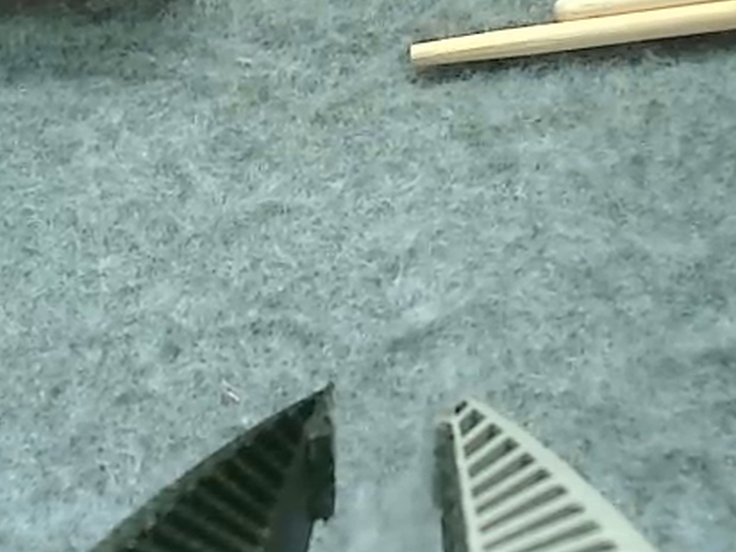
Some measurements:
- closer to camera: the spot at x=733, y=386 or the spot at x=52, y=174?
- the spot at x=733, y=386
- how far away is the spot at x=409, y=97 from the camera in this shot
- 0.17 m
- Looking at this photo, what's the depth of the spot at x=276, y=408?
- 0.16 m
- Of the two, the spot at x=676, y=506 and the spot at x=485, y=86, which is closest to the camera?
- the spot at x=676, y=506
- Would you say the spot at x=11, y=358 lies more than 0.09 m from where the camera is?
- yes
